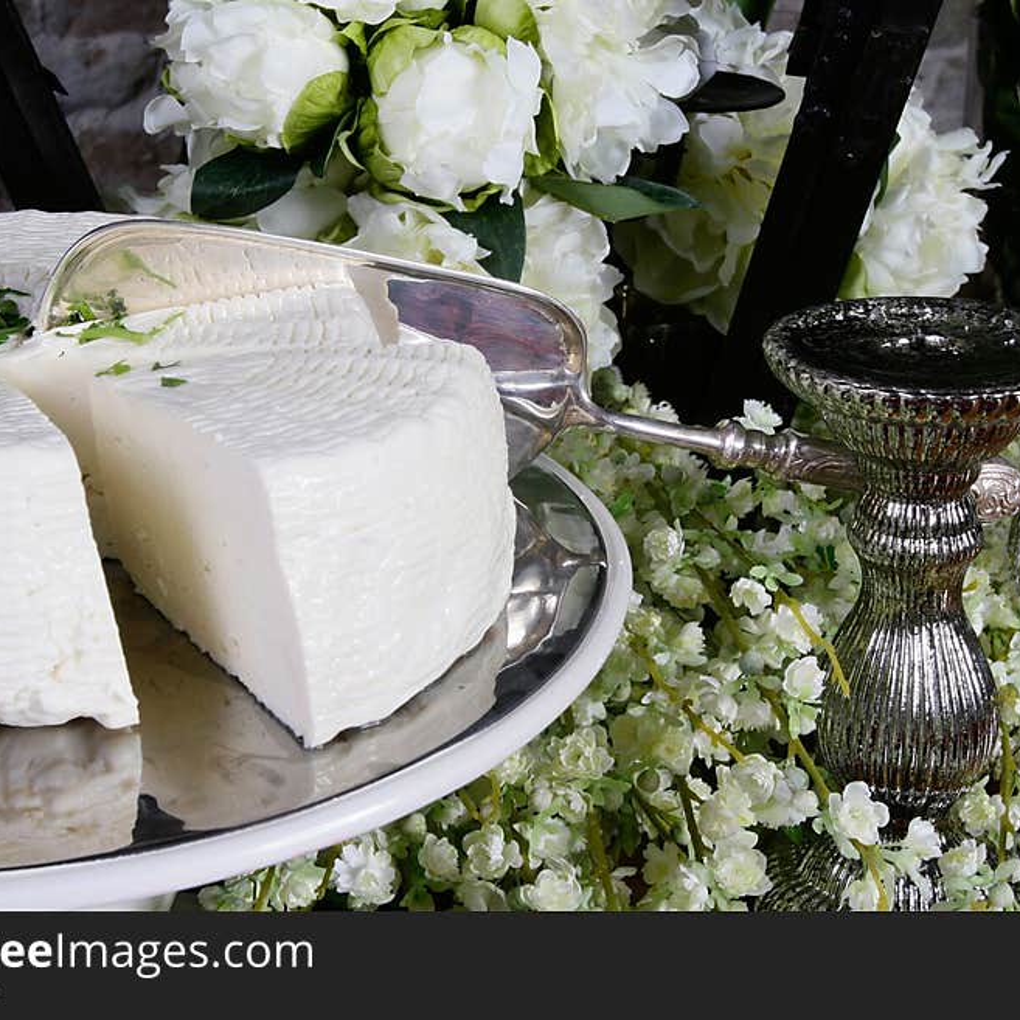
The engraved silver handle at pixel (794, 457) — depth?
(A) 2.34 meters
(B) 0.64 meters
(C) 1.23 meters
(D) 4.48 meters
(B) 0.64 meters
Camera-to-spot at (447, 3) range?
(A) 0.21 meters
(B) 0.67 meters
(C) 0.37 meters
(B) 0.67 meters
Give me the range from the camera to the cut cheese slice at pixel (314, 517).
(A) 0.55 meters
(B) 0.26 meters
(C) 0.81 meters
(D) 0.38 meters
(A) 0.55 meters
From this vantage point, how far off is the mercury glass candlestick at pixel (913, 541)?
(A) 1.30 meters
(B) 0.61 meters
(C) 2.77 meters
(B) 0.61 meters
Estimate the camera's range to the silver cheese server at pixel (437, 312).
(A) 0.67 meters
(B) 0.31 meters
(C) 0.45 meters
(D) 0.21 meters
(A) 0.67 meters
